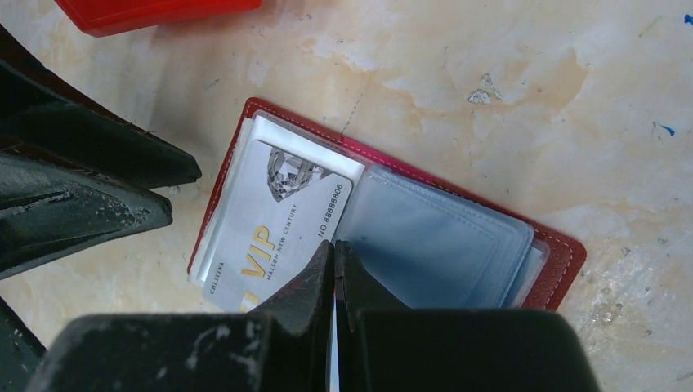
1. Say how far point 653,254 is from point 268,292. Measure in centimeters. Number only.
14.8
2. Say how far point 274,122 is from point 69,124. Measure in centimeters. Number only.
9.0
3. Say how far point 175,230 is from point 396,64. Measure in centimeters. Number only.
15.3
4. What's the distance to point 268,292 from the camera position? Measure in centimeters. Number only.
16.6
